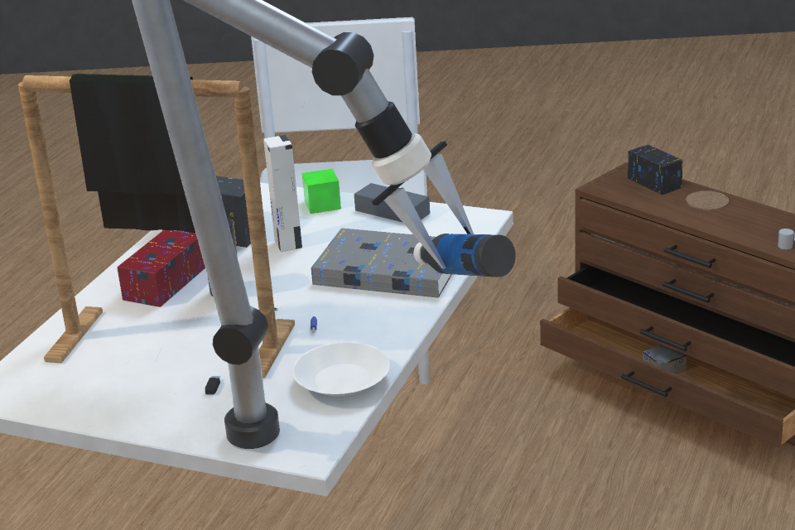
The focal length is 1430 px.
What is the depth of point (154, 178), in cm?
210.9
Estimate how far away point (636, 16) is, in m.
5.87
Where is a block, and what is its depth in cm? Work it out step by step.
Location: (321, 190)
Edges: (318, 170), (324, 211)
Span in the image = √((324 - 318)² + (211 - 170)²) = 41 px
True span ≈ 7.8 cm
Depth = focal length × true span / span in the image = 1430 × 7.8 / 41 = 272.0 cm
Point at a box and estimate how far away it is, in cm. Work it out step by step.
Location: (161, 267)
Edges: (143, 247), (178, 290)
Span in the image = √((178 - 143)² + (290 - 247)²) = 55 px
True span ≈ 9.7 cm
Depth = focal length × true span / span in the image = 1430 × 9.7 / 55 = 252.2 cm
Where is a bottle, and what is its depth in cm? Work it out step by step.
Location: (470, 254)
Edges: (464, 274), (465, 234)
Span in the image = √((465 - 464)² + (274 - 234)²) = 40 px
True span ≈ 4.9 cm
Depth = focal length × true span / span in the image = 1430 × 4.9 / 40 = 175.2 cm
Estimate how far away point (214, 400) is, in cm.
211.2
